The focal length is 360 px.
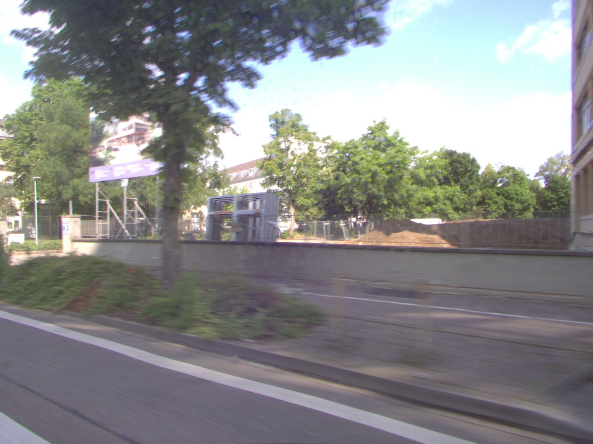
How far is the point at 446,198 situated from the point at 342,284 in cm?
6171

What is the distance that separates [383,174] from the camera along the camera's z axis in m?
40.5

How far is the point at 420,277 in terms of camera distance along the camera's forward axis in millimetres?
8257

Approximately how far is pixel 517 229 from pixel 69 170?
3865 cm

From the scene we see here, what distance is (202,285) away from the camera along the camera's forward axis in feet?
21.5

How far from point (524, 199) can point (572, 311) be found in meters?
76.5

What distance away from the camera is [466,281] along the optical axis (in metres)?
7.78

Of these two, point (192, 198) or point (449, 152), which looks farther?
point (449, 152)

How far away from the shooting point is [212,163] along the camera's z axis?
3445cm

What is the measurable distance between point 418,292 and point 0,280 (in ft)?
33.0

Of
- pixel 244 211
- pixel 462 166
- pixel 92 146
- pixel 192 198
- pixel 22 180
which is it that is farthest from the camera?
pixel 462 166

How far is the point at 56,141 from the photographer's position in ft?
81.9

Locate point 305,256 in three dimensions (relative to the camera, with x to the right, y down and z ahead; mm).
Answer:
(226, 901, 9820)

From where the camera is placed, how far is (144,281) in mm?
7040

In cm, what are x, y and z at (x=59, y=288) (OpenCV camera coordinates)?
(-507, 138, 768)

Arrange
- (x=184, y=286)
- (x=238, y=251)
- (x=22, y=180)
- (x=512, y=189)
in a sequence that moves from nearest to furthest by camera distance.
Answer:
(x=184, y=286), (x=238, y=251), (x=22, y=180), (x=512, y=189)

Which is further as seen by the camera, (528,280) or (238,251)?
(238,251)

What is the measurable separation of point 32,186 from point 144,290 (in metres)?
30.3

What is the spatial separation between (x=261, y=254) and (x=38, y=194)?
90.1 feet

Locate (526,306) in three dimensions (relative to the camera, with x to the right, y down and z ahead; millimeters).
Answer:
(4332, 1531, 6913)

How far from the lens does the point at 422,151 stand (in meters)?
67.0

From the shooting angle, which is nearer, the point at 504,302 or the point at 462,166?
the point at 504,302

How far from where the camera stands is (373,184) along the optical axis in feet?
117
